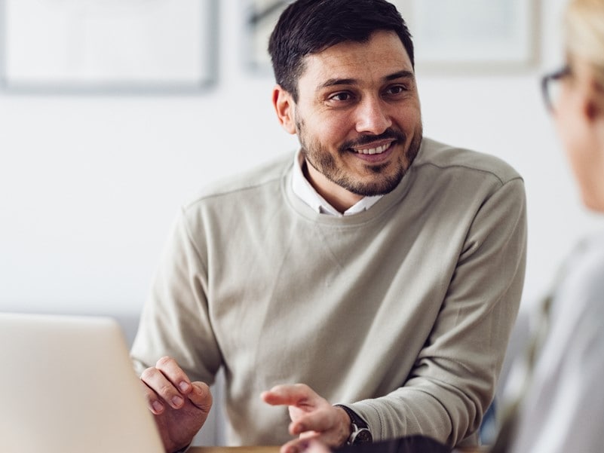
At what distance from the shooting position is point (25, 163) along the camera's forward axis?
2608 millimetres

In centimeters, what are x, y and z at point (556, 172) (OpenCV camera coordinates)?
(66, -14, 240)

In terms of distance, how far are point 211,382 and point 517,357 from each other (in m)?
0.75

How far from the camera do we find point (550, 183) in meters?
2.41

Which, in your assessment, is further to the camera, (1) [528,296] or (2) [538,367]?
(1) [528,296]

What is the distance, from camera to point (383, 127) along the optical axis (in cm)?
155

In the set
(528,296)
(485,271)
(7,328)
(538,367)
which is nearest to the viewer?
(538,367)

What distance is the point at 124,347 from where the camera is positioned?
3.39ft

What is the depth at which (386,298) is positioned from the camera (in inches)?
62.1

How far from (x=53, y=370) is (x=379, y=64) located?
2.68ft

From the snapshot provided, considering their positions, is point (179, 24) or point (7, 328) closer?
point (7, 328)

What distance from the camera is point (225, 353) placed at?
1663 mm

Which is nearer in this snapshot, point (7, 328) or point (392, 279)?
point (7, 328)

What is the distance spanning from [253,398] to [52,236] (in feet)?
3.97

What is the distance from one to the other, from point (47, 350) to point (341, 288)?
27.5 inches

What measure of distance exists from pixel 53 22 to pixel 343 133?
1.30m

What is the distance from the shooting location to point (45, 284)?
2.62m

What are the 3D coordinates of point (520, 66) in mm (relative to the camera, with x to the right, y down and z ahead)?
(563, -412, 2376)

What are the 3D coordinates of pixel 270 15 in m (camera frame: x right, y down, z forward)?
(-0.09, -0.57, 2.43)

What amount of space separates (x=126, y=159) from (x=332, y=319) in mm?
1177

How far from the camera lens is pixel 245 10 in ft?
8.02

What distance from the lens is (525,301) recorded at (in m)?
2.31

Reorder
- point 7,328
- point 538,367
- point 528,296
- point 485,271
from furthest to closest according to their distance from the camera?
point 528,296, point 485,271, point 7,328, point 538,367
